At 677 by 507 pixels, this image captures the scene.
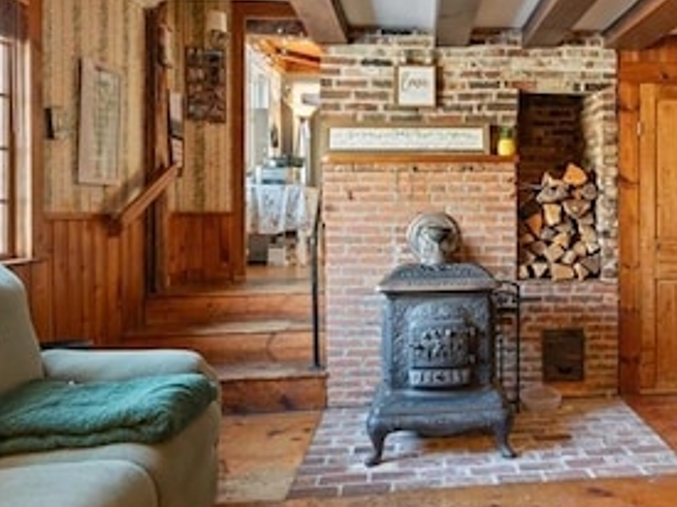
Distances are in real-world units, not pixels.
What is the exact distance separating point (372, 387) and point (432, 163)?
4.55 feet

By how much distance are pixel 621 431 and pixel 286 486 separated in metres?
1.69

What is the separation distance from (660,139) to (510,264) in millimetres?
1237

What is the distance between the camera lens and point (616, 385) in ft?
12.8

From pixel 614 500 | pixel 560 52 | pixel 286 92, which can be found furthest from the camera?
pixel 286 92

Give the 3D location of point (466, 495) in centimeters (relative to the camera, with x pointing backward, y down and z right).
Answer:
(-275, 100, 55)

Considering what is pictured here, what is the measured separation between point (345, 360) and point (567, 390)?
4.49ft

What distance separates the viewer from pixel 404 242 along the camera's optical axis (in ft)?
13.2

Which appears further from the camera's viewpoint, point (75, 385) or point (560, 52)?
point (560, 52)

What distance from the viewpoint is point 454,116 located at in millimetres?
3970

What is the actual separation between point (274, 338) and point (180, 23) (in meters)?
2.44

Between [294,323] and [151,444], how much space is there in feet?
7.37

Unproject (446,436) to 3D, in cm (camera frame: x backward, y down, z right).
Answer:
(-340, 93, 58)

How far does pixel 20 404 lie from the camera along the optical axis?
8.05 ft

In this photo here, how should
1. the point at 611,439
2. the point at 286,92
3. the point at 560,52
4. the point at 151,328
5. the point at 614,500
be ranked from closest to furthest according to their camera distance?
the point at 614,500
the point at 611,439
the point at 560,52
the point at 151,328
the point at 286,92

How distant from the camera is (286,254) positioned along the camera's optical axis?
7.04 m

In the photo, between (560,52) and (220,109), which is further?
(220,109)

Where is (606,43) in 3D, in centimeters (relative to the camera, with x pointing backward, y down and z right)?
(-374, -129, 164)

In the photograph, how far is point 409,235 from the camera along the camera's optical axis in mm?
4004

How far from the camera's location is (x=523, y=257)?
13.3ft

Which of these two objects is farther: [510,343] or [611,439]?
[510,343]

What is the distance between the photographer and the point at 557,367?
3.96 m

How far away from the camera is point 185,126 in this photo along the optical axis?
5.23m
